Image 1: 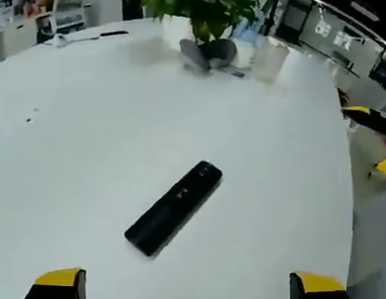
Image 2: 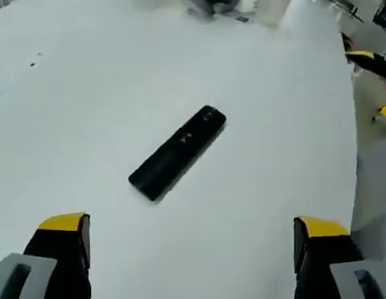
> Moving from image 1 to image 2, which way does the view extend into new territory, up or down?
Down
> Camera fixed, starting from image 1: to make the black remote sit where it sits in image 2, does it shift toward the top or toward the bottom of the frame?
Toward the top
